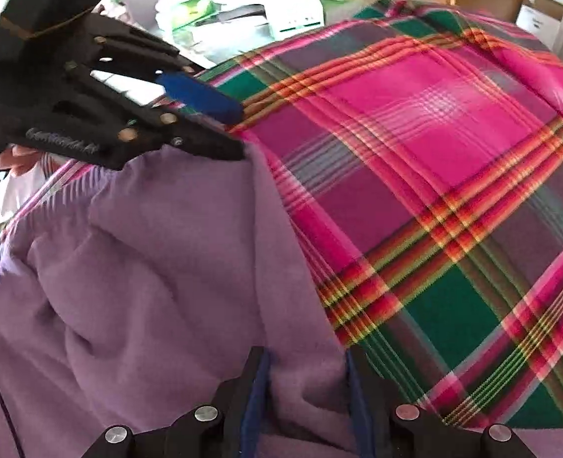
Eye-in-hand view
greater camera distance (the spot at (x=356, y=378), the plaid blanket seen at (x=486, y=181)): the plaid blanket seen at (x=486, y=181)
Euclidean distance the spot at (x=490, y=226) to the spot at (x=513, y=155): 0.064 m
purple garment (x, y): (x=138, y=306)
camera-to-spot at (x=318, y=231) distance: 0.149 m
